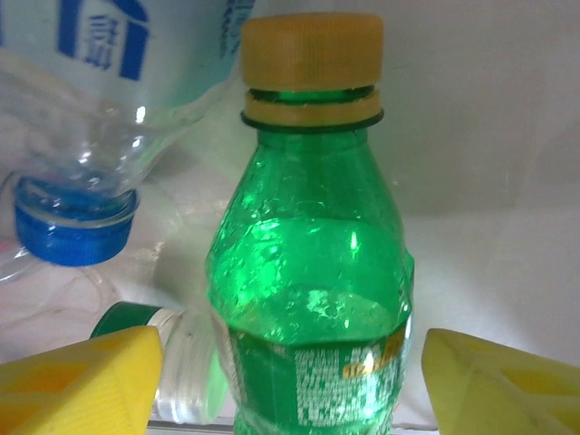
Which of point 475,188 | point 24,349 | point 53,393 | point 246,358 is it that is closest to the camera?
point 53,393

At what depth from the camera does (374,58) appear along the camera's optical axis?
70mm

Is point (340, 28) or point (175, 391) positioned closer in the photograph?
point (340, 28)

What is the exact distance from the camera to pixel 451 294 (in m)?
0.14

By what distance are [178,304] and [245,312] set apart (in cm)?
9.4

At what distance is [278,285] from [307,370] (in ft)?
0.07

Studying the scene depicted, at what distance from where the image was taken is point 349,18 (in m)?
0.07

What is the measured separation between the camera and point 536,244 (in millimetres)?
119

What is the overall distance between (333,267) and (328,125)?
1.20 inches

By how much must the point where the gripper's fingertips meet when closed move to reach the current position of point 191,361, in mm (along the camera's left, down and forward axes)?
(36, 18, 34)

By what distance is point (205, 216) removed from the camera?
13.6cm

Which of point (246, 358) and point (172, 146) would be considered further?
point (172, 146)

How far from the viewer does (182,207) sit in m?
0.14

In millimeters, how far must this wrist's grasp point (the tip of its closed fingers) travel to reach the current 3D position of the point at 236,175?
61

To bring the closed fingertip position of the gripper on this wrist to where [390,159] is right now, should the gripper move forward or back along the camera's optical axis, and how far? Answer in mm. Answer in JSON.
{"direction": "forward", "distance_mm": 20}

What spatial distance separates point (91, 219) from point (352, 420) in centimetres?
8.7

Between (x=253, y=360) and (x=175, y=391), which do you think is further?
(x=175, y=391)

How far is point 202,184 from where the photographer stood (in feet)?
0.43

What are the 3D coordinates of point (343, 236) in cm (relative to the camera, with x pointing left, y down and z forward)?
(-1.2, 0.4, 7.9)

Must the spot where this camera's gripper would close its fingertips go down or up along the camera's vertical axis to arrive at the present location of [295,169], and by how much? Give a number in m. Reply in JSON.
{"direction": "up", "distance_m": 0.044}

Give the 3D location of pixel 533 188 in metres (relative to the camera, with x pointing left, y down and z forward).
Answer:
(-0.076, -0.009, 0.110)

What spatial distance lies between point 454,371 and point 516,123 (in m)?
0.07

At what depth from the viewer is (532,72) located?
0.10 m

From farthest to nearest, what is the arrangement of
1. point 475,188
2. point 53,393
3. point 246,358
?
point 475,188
point 246,358
point 53,393

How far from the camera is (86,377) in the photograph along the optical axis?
0.07 meters

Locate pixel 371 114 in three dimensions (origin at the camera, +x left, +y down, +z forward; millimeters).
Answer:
(-17, -21, 74)
